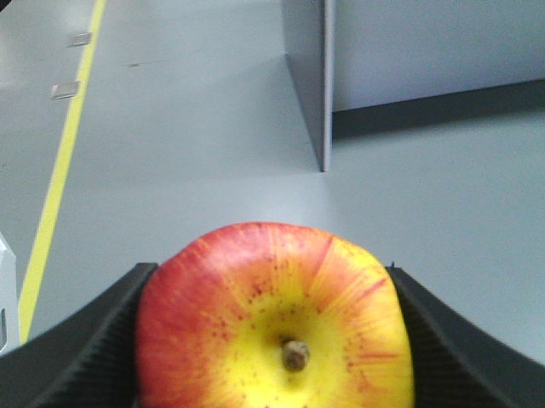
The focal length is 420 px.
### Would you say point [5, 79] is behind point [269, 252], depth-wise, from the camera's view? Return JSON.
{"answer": true}

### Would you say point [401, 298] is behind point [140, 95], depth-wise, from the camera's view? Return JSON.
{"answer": false}

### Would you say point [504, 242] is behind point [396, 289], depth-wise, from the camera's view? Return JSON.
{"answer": true}

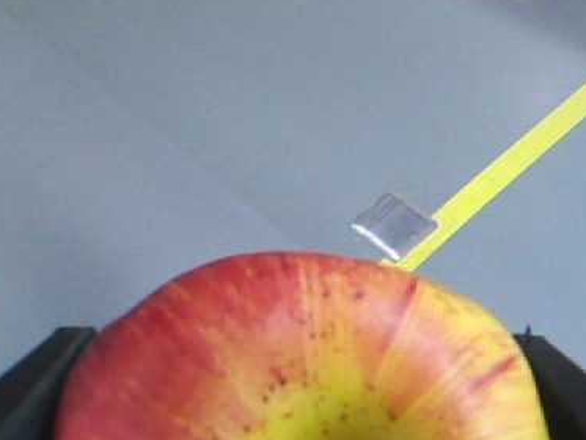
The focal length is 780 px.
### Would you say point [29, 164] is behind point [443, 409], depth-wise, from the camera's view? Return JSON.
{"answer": true}

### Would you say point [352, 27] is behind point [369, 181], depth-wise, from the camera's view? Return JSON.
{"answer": true}

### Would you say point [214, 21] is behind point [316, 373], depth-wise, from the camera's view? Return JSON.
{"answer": true}

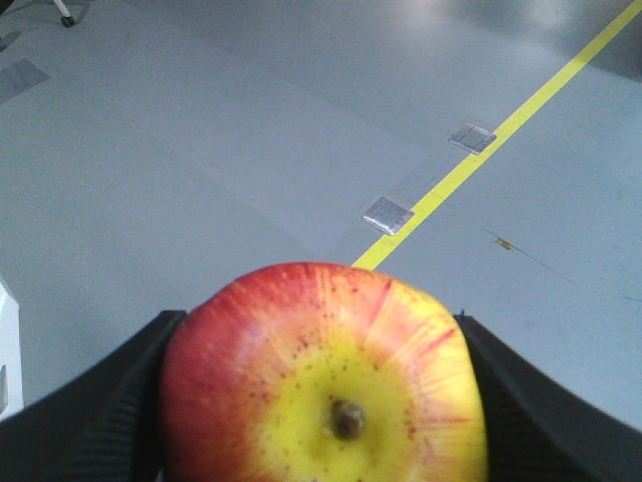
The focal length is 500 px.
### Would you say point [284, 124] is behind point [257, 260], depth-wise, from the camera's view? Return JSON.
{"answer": true}

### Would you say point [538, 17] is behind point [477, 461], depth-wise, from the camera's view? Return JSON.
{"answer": true}

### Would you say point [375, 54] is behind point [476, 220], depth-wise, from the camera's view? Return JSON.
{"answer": true}

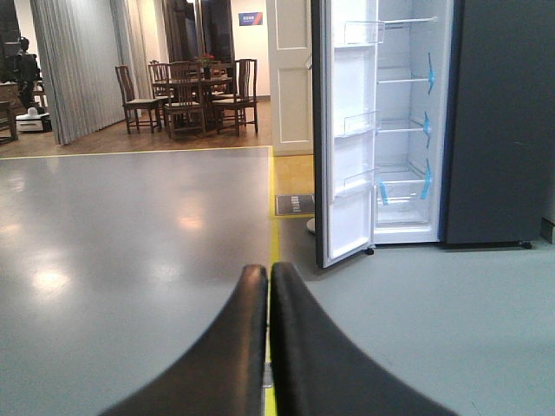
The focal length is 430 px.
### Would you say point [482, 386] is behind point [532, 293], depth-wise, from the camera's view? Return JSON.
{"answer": false}

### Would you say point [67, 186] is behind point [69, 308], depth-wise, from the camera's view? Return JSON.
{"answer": true}

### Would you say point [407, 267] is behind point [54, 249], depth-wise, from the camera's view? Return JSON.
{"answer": false}

